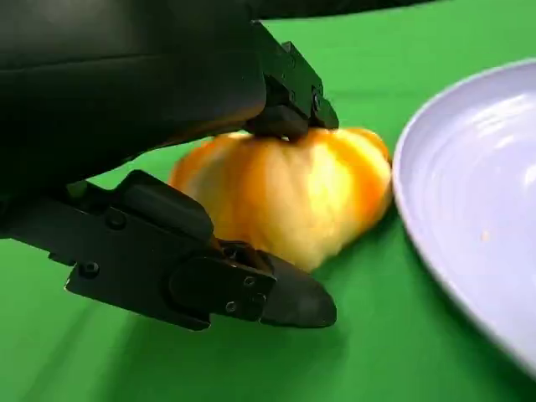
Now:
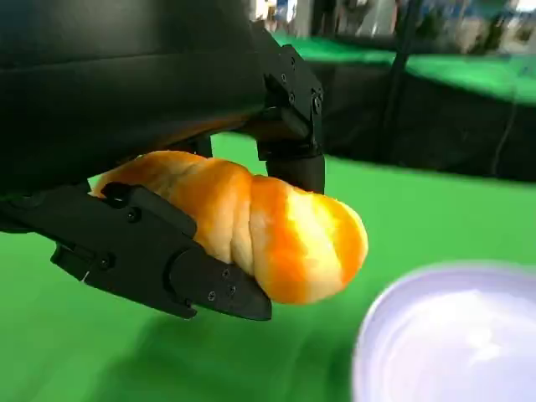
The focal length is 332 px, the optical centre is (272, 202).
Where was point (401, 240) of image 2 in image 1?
[427, 71]
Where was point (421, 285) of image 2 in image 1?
[458, 100]
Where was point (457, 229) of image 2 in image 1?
[493, 42]
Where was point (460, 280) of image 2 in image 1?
[503, 84]
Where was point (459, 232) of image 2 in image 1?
[495, 45]
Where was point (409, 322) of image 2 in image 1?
[449, 140]
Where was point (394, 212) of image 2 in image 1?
[415, 46]
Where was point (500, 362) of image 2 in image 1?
out of view
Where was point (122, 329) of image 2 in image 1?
hidden
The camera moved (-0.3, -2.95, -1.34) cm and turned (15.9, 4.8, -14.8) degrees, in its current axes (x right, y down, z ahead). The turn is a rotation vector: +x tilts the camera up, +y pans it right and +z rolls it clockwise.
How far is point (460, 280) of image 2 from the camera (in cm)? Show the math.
Same point in image 1: (503, 84)
Lens distortion: small
With the camera's turn undone = (503, 84) rotated by (-15.9, -4.8, 14.8) degrees = (466, 236)
Shift in y = 236 - 280 = -44 px
Pixels from centre = 236 - 202 = 34 px
Depth = (focal length × move down - pixels from centre × move ahead) / shift = (332 × (-2.95) - 34 × (-1.34)) / (-44) = (-979.4 - (-45.56)) / (-44) = -933.84 / (-44) = 21.2 cm
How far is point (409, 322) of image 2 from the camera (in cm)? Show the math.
Same point in image 1: (449, 140)
Lens distortion: small
With the camera's turn undone = (449, 140) rotated by (-15.9, -4.8, 14.8) degrees = (414, 275)
Shift in y = 275 - 322 = -47 px
Pixels from centre = 275 - 202 = 73 px
Depth = (focal length × move down - pixels from centre × move ahead) / shift = (332 × (-2.95) - 73 × (-1.34)) / (-47) = (-979.4 - (-97.82)) / (-47) = -881.58 / (-47) = 18.8 cm
